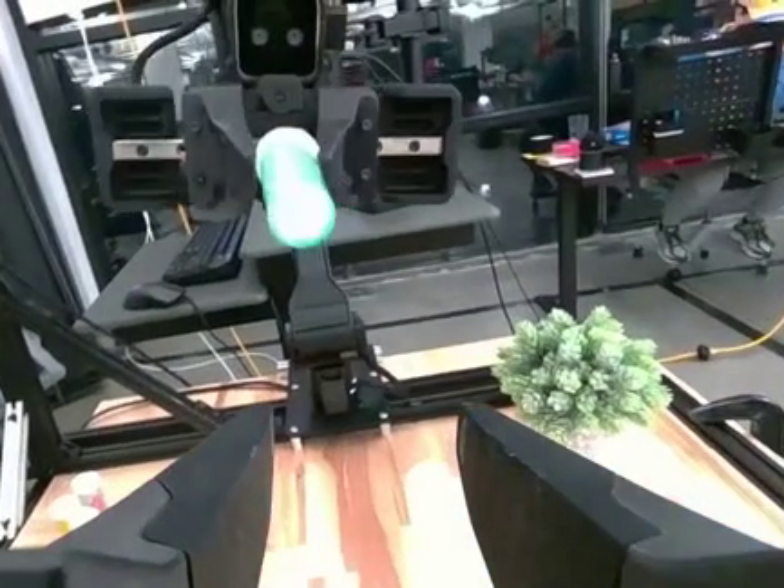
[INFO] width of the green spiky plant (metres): 0.135
